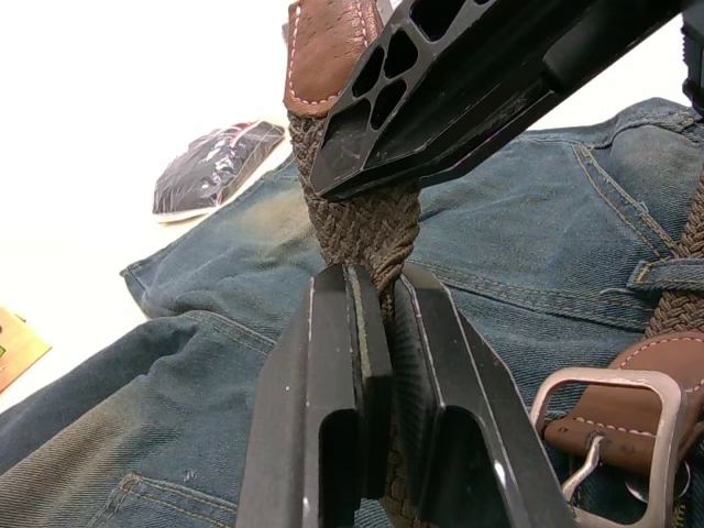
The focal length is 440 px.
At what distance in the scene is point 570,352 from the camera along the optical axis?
176mm

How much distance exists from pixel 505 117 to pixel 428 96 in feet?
0.056

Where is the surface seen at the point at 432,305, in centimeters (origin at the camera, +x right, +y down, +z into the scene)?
(1.4, 0.7, 7.3)

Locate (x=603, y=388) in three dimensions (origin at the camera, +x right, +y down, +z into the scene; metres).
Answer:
(0.078, 0.039, 0.133)

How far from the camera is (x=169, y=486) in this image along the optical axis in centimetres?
21.6

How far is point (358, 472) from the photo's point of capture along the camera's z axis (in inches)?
2.43

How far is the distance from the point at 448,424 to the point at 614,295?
0.163 metres

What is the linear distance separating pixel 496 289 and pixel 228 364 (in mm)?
163

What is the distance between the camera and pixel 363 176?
94 mm

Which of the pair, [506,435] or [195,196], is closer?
[506,435]

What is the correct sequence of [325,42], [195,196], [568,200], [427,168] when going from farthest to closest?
[195,196]
[568,200]
[325,42]
[427,168]

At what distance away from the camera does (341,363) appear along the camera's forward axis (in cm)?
6.3

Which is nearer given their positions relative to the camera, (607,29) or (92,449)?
(607,29)

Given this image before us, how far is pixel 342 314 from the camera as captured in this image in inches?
2.80

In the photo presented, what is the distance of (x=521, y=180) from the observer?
0.290m

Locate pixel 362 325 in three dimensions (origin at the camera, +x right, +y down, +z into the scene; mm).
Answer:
(2, 10, 70)

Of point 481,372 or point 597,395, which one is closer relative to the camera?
point 481,372

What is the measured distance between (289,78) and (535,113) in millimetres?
71

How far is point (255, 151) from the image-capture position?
1.965 feet

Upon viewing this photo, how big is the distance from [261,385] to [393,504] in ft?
0.122

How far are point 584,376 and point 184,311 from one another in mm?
269

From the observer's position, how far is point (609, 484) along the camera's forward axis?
12.9cm

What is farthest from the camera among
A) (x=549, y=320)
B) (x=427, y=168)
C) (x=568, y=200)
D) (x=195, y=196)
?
(x=195, y=196)
